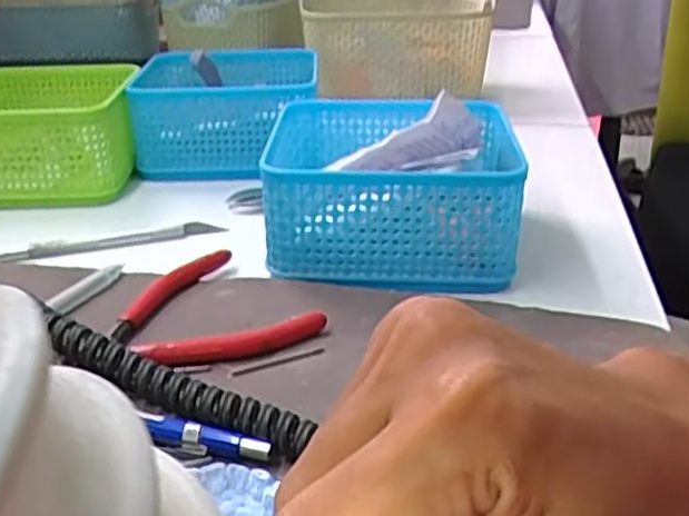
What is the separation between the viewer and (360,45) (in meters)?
0.682

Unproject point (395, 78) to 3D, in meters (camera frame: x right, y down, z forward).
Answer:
(0.044, -0.156, 0.705)

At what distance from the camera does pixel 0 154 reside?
19.42 inches

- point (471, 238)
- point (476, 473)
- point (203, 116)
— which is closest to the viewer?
point (476, 473)

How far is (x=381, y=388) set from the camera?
0.596 ft

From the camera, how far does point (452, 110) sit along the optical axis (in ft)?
1.362

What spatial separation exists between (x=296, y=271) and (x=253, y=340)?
0.066 meters

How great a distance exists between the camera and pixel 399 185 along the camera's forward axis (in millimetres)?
381

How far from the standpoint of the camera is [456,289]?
406 millimetres

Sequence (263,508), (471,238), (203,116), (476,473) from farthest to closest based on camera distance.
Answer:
(203,116) → (471,238) → (263,508) → (476,473)

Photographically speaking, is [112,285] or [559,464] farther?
[112,285]

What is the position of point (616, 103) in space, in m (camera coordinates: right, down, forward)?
(0.643, -0.366, 1.952)

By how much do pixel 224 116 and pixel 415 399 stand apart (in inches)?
15.69

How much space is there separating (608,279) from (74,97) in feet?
1.340

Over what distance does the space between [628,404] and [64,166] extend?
1.305 ft

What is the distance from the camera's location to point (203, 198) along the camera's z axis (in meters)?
0.527

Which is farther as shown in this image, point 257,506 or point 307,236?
point 307,236

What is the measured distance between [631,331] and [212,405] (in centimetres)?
19.4

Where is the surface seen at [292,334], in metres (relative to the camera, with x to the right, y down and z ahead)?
(-0.023, 0.034, 0.356)

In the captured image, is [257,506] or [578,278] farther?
[578,278]

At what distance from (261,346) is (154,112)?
247 millimetres

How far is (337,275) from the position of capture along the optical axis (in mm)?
404

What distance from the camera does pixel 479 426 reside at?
0.523ft
